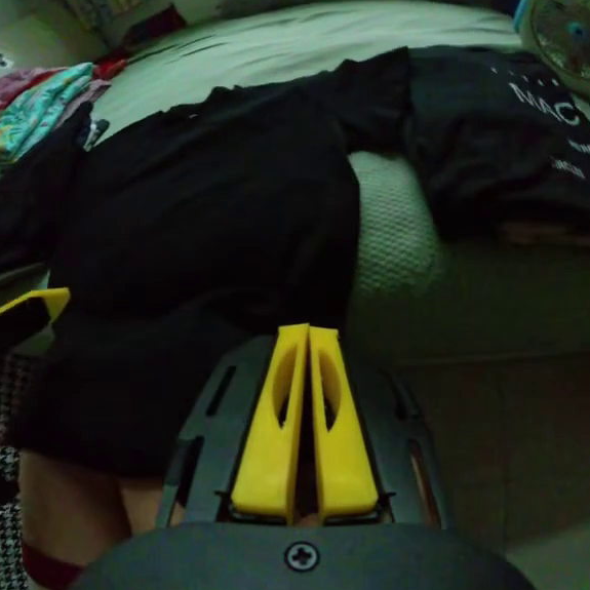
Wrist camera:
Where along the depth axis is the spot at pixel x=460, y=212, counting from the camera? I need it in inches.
8.6 in
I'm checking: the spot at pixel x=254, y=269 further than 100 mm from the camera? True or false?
true
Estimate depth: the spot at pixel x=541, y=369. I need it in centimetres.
60.4 cm
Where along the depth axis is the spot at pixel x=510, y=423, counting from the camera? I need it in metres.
0.565 m
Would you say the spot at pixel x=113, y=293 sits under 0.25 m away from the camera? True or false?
false
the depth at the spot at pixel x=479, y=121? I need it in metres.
0.239 m
